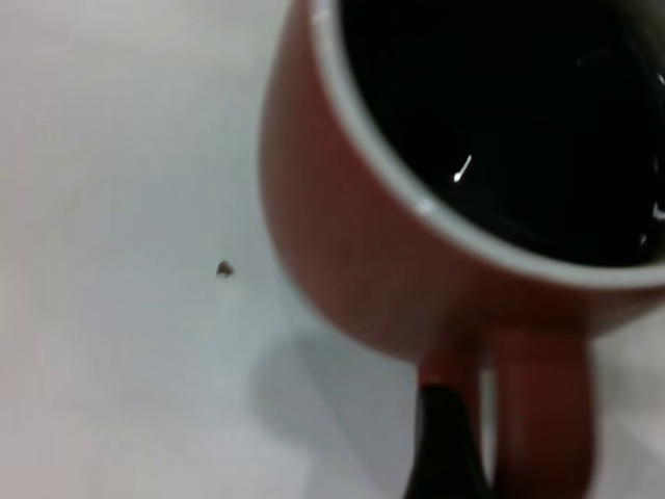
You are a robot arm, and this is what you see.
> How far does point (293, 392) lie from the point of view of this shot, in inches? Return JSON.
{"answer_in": 6.9}
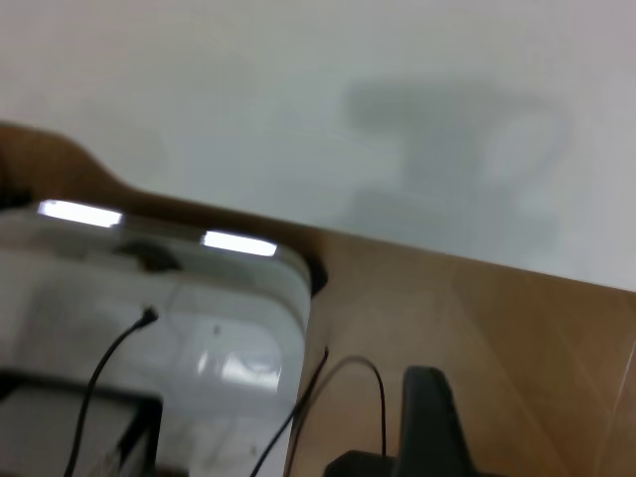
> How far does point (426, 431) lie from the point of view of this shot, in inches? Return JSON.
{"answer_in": 3.8}
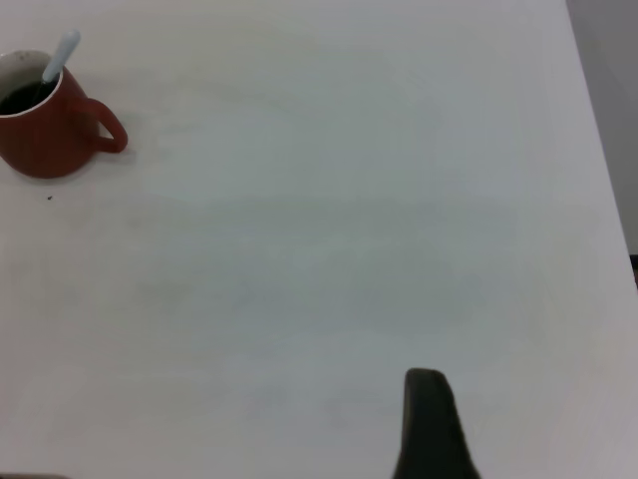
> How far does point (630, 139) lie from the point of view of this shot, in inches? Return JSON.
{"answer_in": 32.0}
